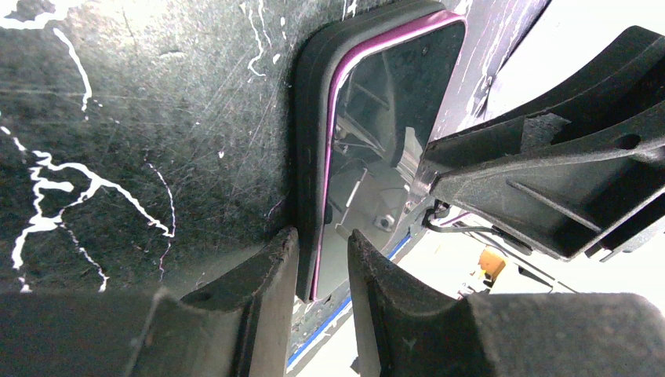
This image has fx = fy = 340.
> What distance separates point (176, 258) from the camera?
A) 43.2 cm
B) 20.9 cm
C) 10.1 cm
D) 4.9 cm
C
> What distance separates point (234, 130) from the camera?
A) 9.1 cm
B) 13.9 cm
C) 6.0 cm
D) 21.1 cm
A
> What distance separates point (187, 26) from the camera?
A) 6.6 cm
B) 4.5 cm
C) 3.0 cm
A
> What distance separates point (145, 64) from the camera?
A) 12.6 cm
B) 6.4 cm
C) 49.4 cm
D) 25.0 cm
B
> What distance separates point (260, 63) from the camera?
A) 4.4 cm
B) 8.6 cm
B
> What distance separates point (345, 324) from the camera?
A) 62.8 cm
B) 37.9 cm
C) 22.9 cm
B
